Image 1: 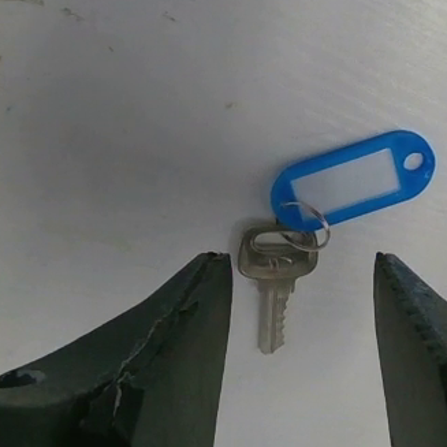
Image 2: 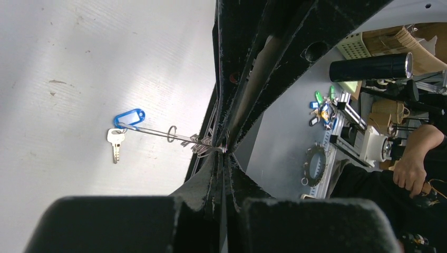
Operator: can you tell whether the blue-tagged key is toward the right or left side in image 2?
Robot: left
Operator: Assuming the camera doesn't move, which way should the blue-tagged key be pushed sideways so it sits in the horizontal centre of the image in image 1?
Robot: left
